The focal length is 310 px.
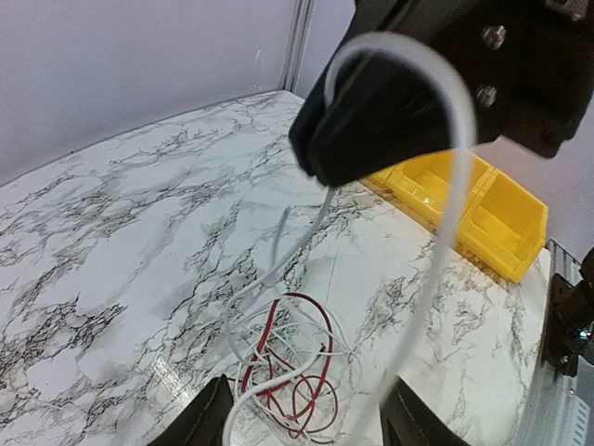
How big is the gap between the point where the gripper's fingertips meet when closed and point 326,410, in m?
0.174

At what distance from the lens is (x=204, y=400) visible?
0.075 meters

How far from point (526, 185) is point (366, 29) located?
1.987 feet

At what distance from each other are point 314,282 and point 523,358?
0.922 feet

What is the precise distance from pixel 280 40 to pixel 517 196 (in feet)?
2.011

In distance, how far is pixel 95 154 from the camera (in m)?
0.418

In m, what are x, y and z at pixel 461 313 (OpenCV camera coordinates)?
(0.190, 0.100, 0.334)

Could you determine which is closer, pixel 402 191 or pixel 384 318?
pixel 384 318

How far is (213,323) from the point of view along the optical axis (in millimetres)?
274

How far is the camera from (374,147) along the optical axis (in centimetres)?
7.2

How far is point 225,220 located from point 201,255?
0.061 meters

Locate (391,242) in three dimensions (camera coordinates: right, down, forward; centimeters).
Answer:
(11.5, 1.8, 39.8)

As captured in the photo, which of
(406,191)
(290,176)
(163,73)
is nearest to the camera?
(406,191)

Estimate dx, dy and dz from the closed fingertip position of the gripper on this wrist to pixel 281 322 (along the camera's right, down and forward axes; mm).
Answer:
(-21, 36, 197)

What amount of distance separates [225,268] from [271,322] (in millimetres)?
79

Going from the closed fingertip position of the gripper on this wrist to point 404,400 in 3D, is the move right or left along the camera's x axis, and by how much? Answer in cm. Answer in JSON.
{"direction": "right", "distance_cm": 2.6}

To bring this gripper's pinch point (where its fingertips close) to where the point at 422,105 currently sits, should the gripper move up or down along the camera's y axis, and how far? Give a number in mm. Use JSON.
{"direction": "up", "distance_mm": 84}

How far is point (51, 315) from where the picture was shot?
233 mm

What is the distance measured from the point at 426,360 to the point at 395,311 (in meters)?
0.063

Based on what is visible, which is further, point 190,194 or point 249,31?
point 249,31

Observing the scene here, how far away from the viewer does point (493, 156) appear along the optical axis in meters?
0.524

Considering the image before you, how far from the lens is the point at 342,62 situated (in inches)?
2.58

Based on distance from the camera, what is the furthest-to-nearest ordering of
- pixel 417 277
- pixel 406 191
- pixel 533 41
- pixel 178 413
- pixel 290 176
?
pixel 290 176 > pixel 406 191 > pixel 417 277 > pixel 178 413 > pixel 533 41

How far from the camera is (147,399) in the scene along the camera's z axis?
0.210m

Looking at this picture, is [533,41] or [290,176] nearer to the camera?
[533,41]

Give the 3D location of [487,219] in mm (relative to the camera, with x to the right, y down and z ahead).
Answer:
(325, -17, 487)

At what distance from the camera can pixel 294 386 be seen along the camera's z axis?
246 mm
